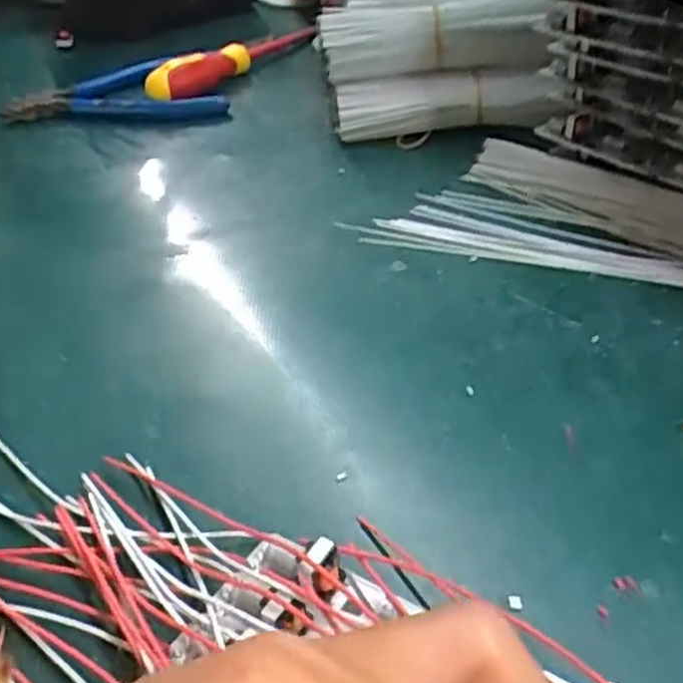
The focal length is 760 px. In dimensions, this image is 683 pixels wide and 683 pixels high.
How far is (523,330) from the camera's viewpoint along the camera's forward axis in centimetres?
28.9

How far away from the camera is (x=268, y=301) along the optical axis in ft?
1.067

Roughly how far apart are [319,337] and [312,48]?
0.261 m

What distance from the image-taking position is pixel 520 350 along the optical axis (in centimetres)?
28.2

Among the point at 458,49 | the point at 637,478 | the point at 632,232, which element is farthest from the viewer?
the point at 458,49

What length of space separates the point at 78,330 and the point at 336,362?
0.102 meters

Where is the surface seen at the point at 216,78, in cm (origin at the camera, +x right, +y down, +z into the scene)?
(-7.9, -16.8, 48.5)

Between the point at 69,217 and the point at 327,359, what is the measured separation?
0.579 ft

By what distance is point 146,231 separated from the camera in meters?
0.359

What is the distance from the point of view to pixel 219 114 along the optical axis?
0.448 m

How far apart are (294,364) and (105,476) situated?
0.086 m

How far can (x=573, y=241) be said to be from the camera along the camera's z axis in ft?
1.048

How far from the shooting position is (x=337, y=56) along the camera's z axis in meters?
0.397

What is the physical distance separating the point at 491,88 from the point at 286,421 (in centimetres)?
23.8

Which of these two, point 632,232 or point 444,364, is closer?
point 444,364

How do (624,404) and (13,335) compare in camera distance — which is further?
(13,335)

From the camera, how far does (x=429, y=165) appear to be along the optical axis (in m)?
0.399

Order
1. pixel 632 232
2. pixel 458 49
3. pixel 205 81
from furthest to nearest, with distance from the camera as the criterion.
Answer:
pixel 205 81, pixel 458 49, pixel 632 232

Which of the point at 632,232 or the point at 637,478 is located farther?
the point at 632,232

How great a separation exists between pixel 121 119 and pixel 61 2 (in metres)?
0.235

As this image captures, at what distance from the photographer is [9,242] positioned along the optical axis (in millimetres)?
371

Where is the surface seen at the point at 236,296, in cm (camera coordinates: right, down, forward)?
(-4.5, -1.9, 32.6)

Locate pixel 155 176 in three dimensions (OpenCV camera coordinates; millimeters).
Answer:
(-97, -86, 398)
